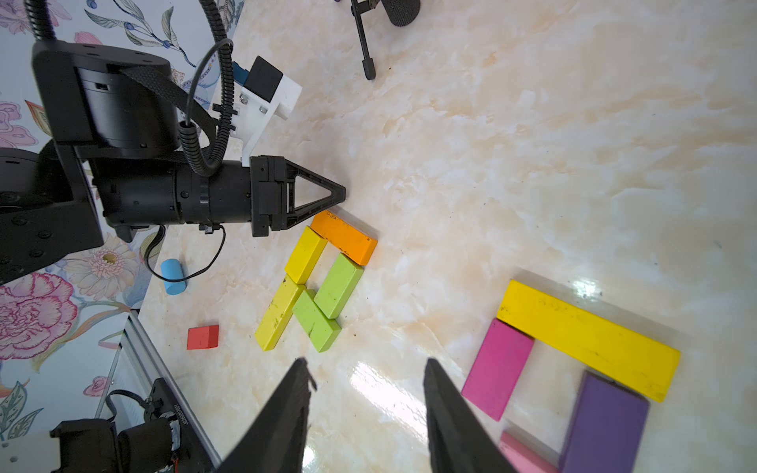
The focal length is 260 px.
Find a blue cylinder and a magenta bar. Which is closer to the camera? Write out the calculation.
Blue cylinder: at (172, 272), depth: about 47.5 cm
Magenta bar: at (497, 369), depth: about 19.3 cm
Comparison: 19.3 < 47.5
Closer: magenta bar
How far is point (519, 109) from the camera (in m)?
0.237
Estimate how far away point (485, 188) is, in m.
0.239
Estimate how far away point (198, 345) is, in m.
0.397
